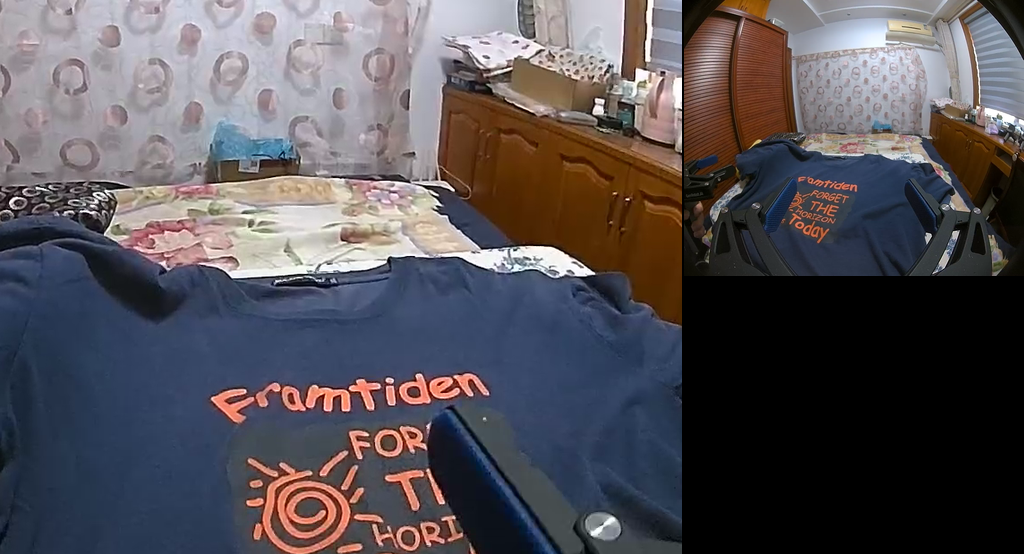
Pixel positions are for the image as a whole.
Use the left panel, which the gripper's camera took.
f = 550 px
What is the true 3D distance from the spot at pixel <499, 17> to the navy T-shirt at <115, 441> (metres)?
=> 2.55 metres.
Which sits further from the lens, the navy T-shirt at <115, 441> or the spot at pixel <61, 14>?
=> The spot at pixel <61, 14>.
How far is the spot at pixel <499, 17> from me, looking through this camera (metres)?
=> 2.30 metres.
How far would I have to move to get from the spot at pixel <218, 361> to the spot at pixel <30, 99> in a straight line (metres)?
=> 1.92 metres.
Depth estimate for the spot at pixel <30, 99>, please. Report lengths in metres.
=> 1.77 metres.
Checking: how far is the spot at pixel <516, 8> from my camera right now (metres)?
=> 2.30 metres.
